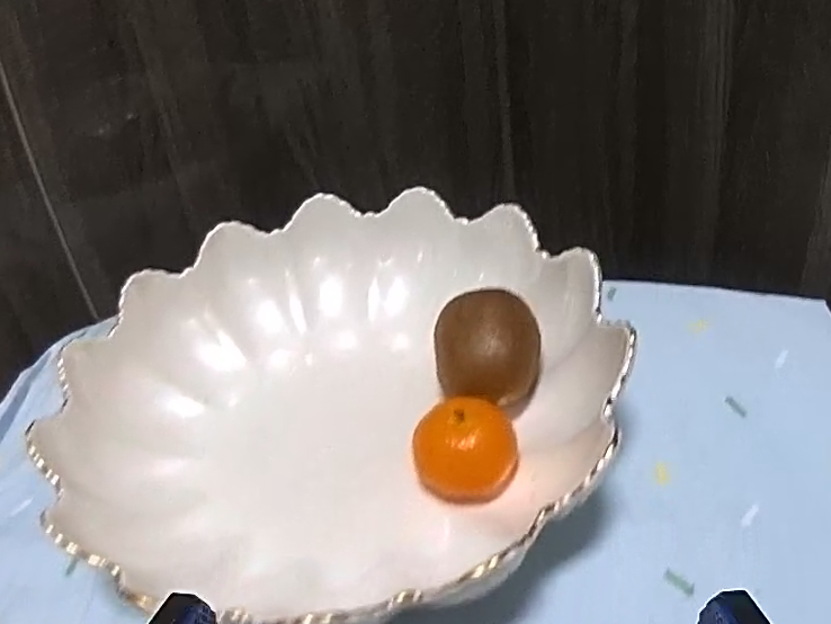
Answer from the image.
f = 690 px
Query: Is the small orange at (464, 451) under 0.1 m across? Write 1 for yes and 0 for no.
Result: 1
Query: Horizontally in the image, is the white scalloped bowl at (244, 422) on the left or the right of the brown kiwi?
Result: Left
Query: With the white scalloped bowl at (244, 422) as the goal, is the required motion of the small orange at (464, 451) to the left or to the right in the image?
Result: Left
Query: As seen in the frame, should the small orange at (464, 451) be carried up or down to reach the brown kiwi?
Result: Up
